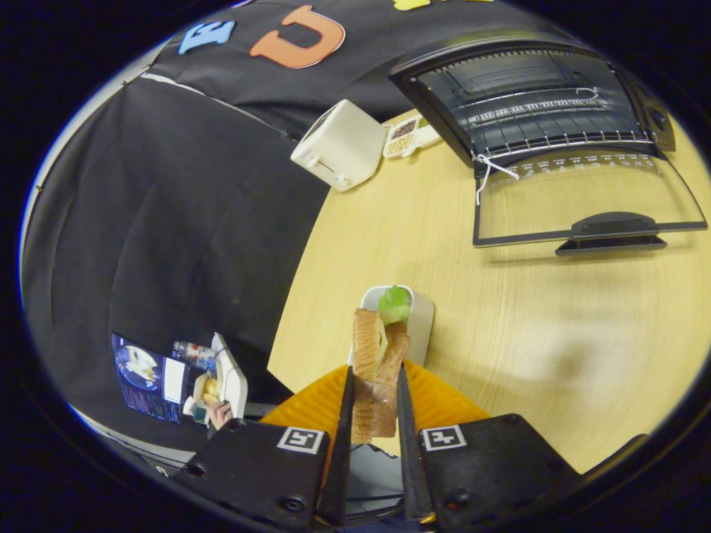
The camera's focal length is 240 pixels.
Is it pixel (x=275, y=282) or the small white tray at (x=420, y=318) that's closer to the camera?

The small white tray at (x=420, y=318)

